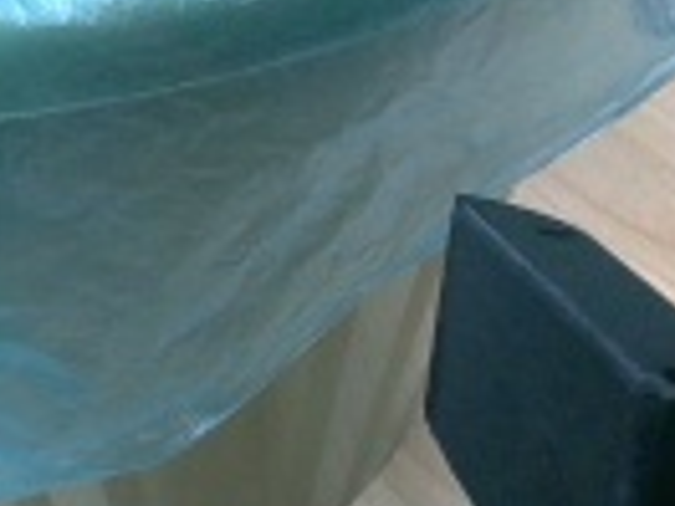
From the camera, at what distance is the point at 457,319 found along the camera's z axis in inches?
4.23

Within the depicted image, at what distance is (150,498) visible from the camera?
0.752ft

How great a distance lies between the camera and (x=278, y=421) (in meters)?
0.225

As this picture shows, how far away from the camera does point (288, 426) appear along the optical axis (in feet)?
0.748

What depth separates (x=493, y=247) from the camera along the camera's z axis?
0.098 meters

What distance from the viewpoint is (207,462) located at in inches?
8.86
